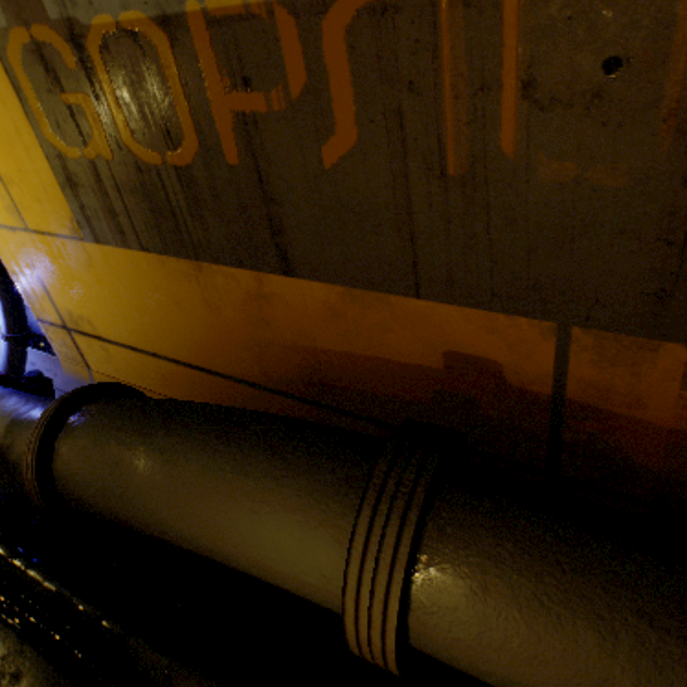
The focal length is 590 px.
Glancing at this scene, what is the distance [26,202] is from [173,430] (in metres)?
2.24

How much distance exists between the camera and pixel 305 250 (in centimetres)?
300

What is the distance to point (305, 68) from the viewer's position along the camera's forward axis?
230 cm

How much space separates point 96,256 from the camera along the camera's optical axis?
393 cm

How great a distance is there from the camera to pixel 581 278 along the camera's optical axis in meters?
2.46

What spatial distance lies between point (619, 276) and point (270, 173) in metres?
1.53

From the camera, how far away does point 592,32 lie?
1.85 metres

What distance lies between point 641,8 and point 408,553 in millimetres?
1857

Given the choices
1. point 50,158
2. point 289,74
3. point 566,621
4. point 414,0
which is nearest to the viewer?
point 414,0

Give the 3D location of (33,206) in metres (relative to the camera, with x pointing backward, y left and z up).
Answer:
(-3.87, 2.23, 0.98)

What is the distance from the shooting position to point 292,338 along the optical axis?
11.7 ft

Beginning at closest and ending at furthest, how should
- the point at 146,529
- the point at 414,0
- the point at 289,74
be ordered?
the point at 414,0 → the point at 289,74 → the point at 146,529

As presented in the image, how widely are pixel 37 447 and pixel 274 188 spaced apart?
7.05ft

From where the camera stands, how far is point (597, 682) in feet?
6.83

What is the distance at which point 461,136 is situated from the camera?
2.24m

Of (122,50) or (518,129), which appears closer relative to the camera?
(518,129)

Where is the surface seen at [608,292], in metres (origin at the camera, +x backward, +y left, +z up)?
(-2.46, -1.00, 0.21)

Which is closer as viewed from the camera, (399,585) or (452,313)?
(399,585)

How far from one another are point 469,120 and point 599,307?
3.03 ft

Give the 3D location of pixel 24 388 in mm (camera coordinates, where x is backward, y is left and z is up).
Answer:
(-5049, 2916, -413)

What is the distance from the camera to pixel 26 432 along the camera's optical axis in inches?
151

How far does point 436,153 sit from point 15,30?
93.2 inches

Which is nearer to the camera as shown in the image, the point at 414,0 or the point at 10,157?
the point at 414,0
